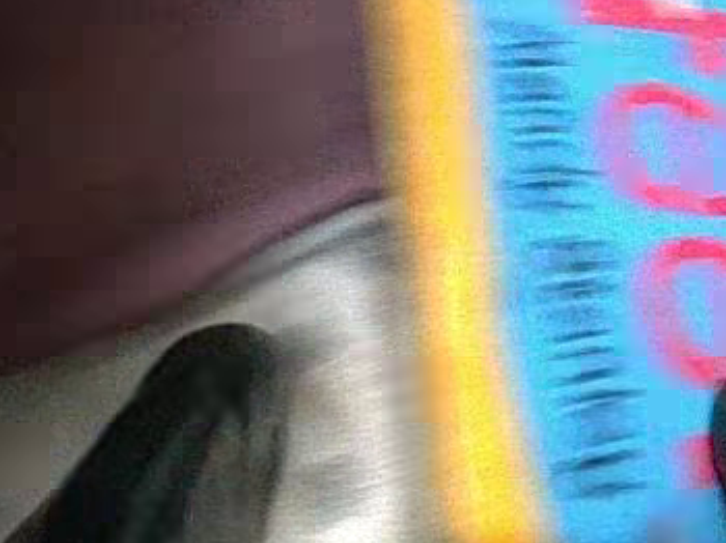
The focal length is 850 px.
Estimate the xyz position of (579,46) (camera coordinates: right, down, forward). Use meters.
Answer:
(0.031, -0.032, 0.121)

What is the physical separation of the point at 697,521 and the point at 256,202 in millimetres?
66

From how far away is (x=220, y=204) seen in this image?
0.107 m

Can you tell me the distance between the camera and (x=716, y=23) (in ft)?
0.428

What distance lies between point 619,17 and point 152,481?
9.6 centimetres

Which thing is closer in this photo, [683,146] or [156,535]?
[156,535]

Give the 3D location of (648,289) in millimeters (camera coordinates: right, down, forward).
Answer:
(37, 2, 106)

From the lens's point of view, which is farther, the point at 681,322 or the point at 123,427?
the point at 681,322

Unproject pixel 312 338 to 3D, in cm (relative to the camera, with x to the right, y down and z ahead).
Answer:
(-0.6, 0.8, 10.6)

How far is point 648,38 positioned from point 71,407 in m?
0.095

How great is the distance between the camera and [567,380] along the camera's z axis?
0.098m

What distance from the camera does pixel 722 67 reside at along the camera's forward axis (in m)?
0.127

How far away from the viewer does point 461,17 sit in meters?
0.117

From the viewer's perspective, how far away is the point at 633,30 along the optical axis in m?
0.125

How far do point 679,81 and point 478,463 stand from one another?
0.068 metres

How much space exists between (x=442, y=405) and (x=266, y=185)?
3.6 cm

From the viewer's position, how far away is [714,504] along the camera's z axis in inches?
3.71

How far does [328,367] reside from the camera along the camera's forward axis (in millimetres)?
104

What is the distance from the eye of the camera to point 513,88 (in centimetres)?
11.4

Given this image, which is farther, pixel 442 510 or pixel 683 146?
pixel 683 146

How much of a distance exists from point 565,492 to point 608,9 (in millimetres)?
74

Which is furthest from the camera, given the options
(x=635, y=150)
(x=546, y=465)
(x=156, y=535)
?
(x=635, y=150)

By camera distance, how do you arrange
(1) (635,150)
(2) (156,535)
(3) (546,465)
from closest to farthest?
(2) (156,535), (3) (546,465), (1) (635,150)
